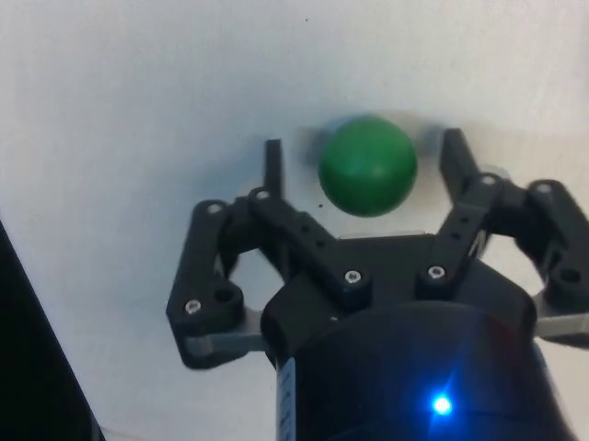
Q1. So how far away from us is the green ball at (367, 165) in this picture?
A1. 23.0 cm.

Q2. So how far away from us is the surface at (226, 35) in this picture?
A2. 23.7 cm.

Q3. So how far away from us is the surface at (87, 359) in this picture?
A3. 42.5 cm.

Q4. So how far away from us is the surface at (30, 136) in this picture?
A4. 28.4 cm.

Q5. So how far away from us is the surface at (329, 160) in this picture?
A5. 23.9 cm.

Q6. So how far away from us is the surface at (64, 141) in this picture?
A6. 28.4 cm.

